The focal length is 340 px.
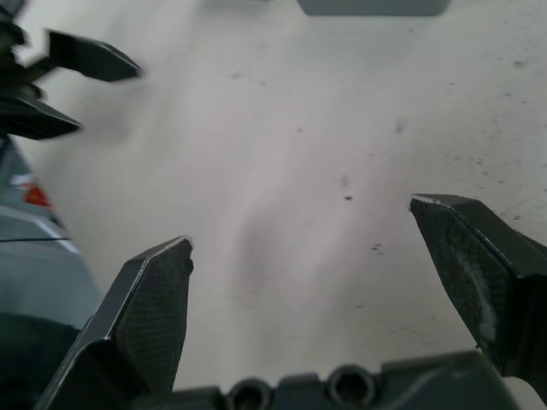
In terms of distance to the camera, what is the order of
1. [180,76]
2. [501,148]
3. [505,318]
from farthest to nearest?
[180,76] → [501,148] → [505,318]

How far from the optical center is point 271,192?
14.5 centimetres

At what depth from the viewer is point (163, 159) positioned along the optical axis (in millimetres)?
183

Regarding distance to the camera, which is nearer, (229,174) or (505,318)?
(505,318)

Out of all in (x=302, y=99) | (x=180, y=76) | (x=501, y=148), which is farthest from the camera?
(x=180, y=76)

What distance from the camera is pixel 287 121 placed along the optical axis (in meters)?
0.15

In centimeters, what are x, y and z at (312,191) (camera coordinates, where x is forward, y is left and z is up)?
(13.7, -1.5, 0.5)

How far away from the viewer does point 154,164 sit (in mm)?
185

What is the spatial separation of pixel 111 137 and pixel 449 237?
203 millimetres

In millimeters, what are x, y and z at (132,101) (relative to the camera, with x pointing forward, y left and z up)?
(215, 93, 66)

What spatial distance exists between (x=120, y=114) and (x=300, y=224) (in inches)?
6.01

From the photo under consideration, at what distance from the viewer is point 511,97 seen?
4.52 inches

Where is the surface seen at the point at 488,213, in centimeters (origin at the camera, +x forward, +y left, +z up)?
(7.4, -4.7, -0.2)

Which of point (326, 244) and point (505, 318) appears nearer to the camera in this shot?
point (505, 318)

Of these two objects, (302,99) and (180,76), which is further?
(180,76)

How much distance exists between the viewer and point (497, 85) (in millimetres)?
118

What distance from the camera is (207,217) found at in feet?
0.51

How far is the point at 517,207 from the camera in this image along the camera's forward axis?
0.339ft

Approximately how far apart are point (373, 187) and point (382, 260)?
0.092ft

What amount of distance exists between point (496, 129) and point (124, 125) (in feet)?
0.65

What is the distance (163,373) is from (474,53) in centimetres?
14.6

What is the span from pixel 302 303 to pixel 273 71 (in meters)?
0.11

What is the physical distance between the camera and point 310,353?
116mm
